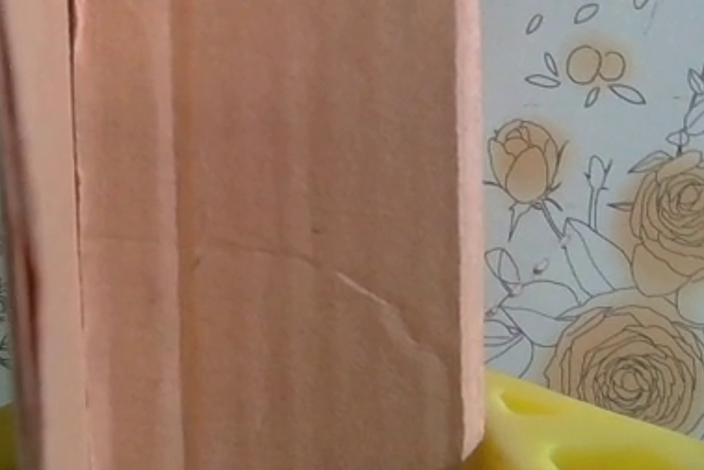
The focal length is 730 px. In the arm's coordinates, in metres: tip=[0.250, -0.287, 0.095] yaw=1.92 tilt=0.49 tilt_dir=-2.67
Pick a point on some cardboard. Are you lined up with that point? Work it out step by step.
Cardboard: pixel (249, 119)
Spot straight below the gripper: (287, 409)
Gap right in the picture ≈ -0.001 m
Gap up in the picture ≈ 0.035 m
Picture right, in the arm's axes = (cos(yaw), sin(yaw)) = (cos(1.92), sin(1.92)) = (-0.342, 0.940)
Picture up, in the arm's axes = (-sin(yaw), cos(yaw)) = (-0.940, -0.342)
Move = gap right * picture right + gap up * picture up = -0.001 * (-0.342, 0.940) + 0.035 * (-0.940, -0.342) = (-0.033, -0.013) m
Target = tip + move = (0.250, -0.287) + (-0.033, -0.013) = (0.217, -0.300) m
Distance to move = sqrt((-0.033)^2 + (-0.013)^2) = 0.035 m
Lined up (within 0.02 m)? 0.035 >= 0.02, so no
